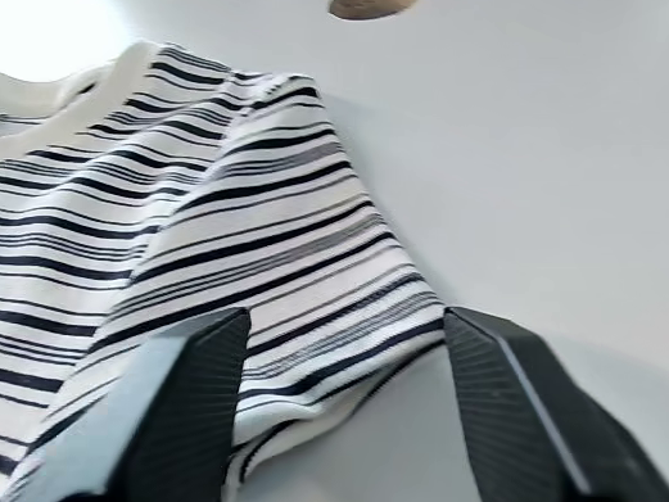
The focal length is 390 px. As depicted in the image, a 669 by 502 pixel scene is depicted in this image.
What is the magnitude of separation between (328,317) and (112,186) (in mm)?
108

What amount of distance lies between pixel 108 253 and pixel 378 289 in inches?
3.88

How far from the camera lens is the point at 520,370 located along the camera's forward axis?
0.061m

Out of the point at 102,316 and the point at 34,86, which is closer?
the point at 102,316

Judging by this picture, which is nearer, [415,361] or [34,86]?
[415,361]

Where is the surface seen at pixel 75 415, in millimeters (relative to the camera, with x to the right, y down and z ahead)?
(-67, 43, 100)

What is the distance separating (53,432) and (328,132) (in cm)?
12.9

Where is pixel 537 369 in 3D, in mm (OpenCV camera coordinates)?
(33, 19, 61)

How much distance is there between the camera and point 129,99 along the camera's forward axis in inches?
7.62

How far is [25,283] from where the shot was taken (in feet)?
0.449

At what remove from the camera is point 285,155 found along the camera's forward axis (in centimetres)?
14.9

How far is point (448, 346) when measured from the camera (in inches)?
3.75

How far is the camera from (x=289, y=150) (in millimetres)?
151

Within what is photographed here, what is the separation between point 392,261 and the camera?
0.120 m

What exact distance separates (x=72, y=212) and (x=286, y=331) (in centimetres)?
10.2

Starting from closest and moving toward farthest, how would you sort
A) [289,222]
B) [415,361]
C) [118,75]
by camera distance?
[415,361], [289,222], [118,75]

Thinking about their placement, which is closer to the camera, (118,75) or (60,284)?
(60,284)

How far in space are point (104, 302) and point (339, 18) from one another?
19.3 cm

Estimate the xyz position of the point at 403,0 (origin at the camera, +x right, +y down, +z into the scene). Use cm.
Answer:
(3.9, -13.9, 23.4)

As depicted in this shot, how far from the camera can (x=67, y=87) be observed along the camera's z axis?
205 mm

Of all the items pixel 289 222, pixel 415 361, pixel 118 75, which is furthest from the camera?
pixel 118 75

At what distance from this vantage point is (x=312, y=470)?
3.51 inches

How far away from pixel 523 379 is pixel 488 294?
0.171 ft
